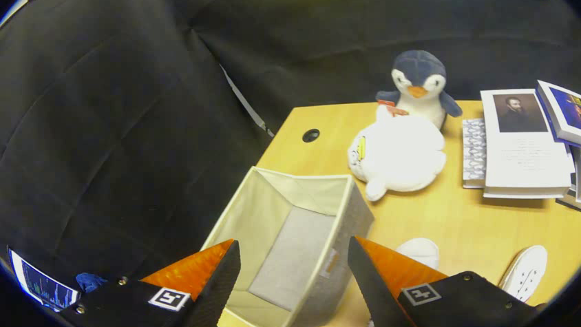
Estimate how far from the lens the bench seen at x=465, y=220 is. 31 centimetres
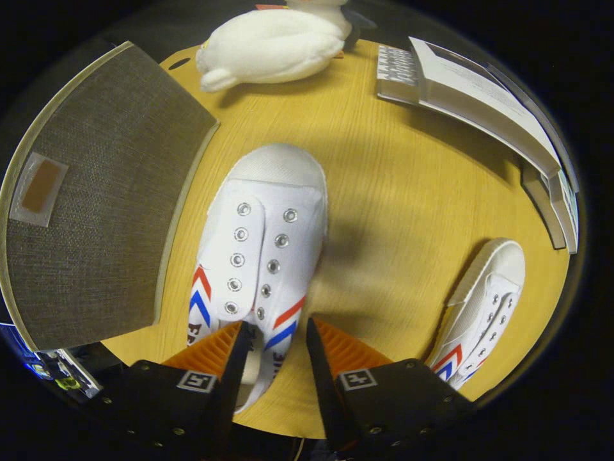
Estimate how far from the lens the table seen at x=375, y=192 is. 20 centimetres
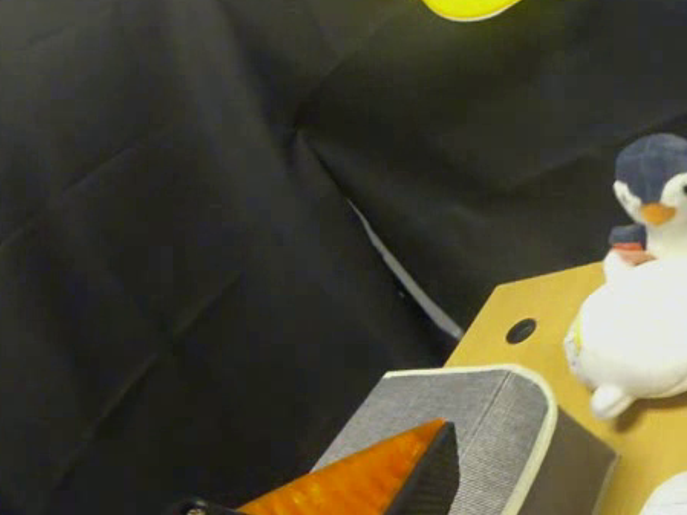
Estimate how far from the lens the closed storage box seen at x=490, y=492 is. 31 centimetres
